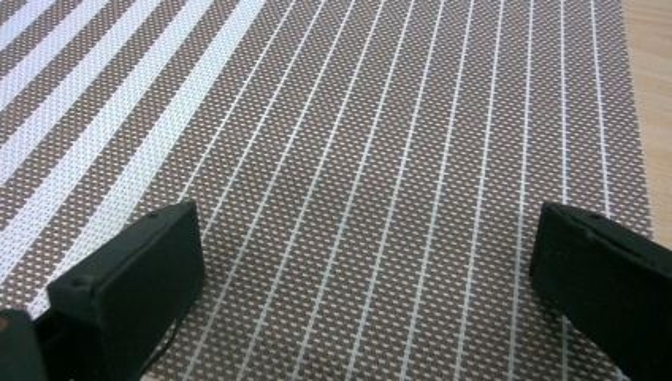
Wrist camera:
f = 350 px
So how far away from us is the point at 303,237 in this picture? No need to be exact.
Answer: 10 centimetres.
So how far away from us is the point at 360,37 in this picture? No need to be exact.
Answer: 14 centimetres.
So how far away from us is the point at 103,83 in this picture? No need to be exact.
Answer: 13 centimetres.
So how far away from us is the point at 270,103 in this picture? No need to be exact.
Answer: 13 centimetres.
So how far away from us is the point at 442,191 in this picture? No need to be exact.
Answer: 11 centimetres.
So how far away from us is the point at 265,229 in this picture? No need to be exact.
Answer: 10 centimetres.
